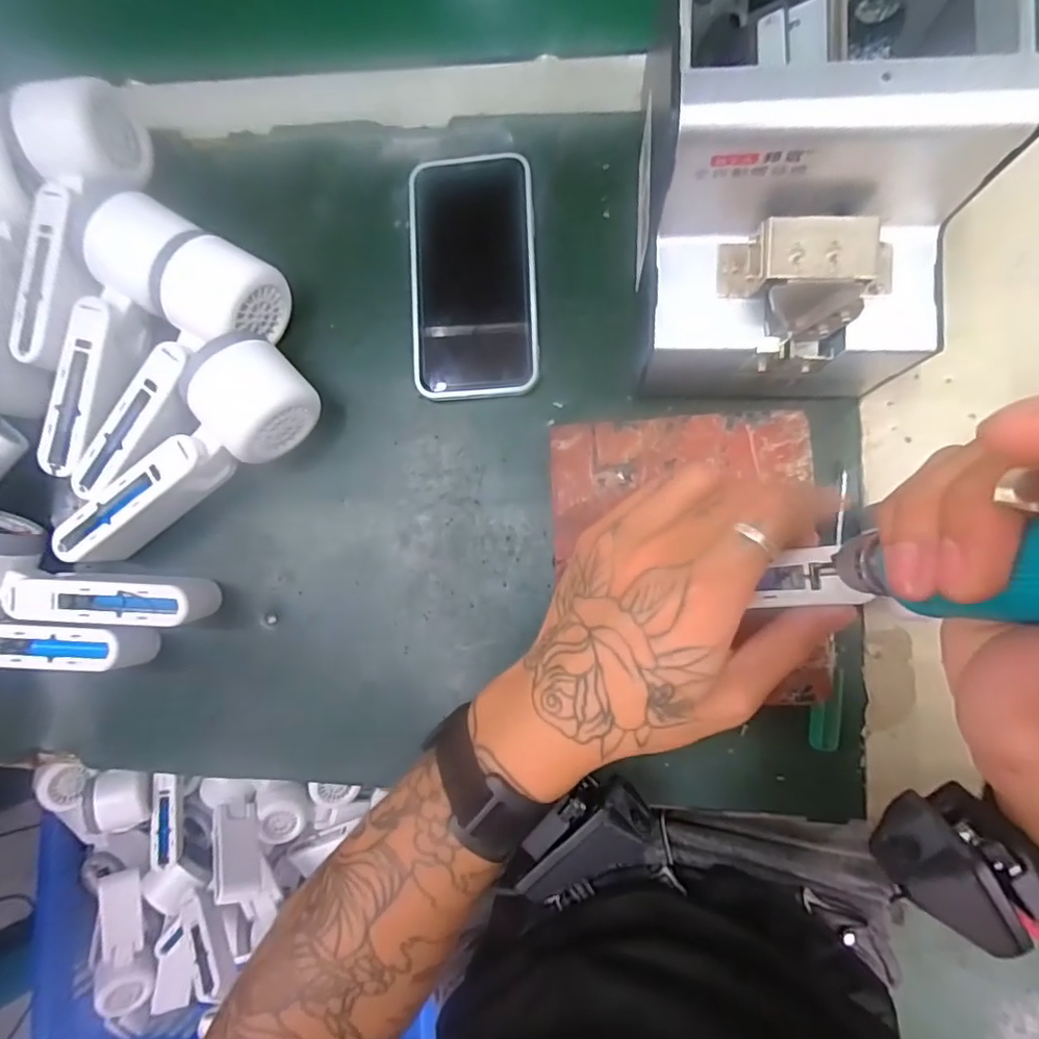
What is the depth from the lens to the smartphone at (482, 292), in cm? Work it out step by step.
Edges: (469, 157), (477, 398)
Real size across the view ≈ 14.3 cm
Apparent size = √((477 − 469)² + (398 − 157)²) = 241 px
Focal length ≈ 600 px
Depth = focal length × real size / apparent size = 600 × 14.3 / 241 = 35.6 cm
